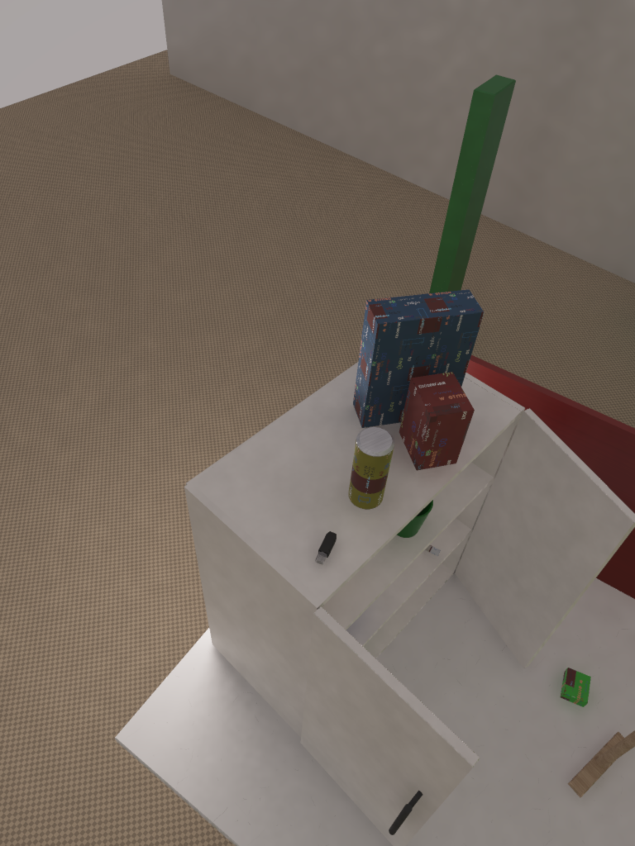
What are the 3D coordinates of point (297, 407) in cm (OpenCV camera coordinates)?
(-3.5, -2.6, 108.1)

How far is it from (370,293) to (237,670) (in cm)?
241.1

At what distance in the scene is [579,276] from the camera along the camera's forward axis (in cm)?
358.3

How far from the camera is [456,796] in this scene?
3.963 ft

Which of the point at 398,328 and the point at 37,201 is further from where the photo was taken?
the point at 37,201

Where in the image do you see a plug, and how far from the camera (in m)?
[326,547], 0.884 m

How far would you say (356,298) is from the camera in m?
3.337

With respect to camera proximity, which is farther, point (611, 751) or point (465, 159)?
point (465, 159)

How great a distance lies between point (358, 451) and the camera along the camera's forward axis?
86.2 cm

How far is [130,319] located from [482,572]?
2.317m

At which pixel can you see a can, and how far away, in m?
[370,467], 0.866 m

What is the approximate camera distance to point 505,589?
1.343 m

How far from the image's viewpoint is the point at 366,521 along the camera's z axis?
3.056 feet

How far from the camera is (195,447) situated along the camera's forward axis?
2.597 m

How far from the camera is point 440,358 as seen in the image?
974 mm

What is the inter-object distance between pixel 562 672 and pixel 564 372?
1937 millimetres

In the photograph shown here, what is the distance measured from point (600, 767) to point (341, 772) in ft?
1.722

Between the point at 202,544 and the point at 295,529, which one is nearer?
the point at 295,529

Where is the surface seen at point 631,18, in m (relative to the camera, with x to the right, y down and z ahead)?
(1.453, -1.875, 2.921)
